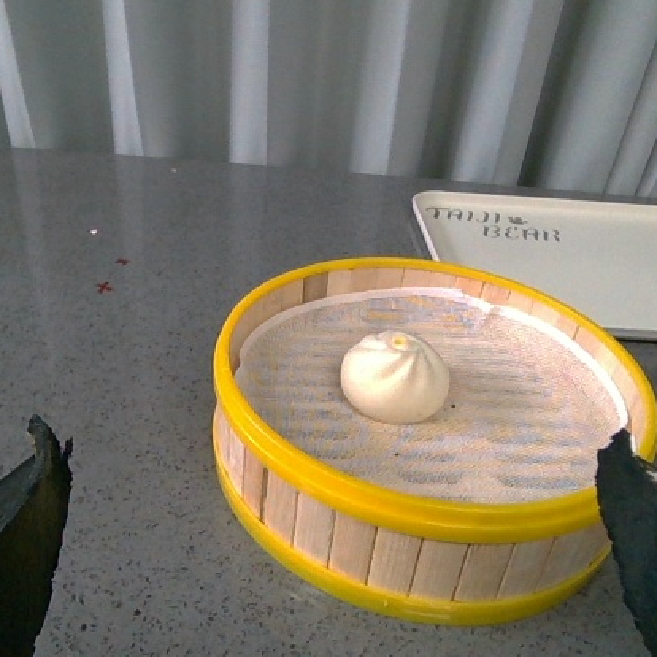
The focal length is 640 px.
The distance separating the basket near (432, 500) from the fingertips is 15cm.
